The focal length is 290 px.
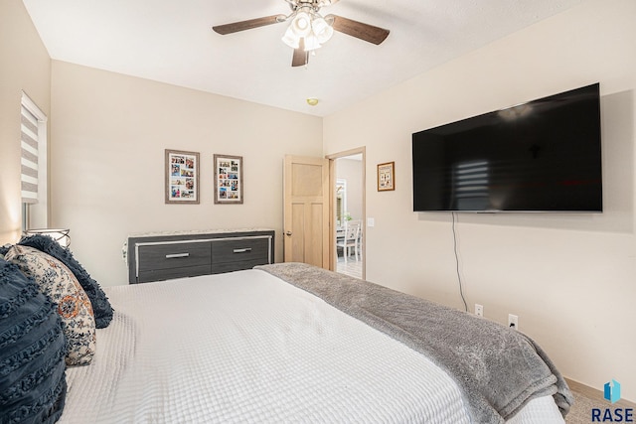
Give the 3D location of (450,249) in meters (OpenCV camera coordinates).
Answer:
(1.26, 0.36, 2.76)

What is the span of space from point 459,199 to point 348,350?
197 centimetres

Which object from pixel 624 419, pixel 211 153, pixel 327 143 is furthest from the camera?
pixel 327 143

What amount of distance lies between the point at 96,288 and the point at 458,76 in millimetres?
3150

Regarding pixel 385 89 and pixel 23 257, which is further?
pixel 385 89

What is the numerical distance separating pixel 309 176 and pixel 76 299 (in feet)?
10.8

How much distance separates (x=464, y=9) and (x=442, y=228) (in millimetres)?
1785

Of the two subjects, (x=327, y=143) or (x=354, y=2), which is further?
(x=327, y=143)

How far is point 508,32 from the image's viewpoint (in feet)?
7.54

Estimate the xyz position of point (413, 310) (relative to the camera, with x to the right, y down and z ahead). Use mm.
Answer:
(482, 495, 1462)

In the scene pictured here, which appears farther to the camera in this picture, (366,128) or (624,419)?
(366,128)

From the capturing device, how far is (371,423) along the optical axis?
29.5 inches

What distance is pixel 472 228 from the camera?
2594 millimetres

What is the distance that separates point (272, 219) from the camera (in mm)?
4035

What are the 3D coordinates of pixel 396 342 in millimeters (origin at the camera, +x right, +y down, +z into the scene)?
(310, 517, 1155)

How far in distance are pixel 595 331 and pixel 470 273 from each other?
860 mm

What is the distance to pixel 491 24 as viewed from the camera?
2.20 meters

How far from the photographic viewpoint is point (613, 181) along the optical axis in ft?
6.06

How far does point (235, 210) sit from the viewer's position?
12.3ft

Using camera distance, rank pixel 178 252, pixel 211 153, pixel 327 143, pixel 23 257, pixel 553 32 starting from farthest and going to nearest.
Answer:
pixel 327 143, pixel 211 153, pixel 178 252, pixel 553 32, pixel 23 257

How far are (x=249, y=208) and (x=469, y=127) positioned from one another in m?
2.67

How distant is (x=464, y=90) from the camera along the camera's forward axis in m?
2.66

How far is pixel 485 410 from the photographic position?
90 cm
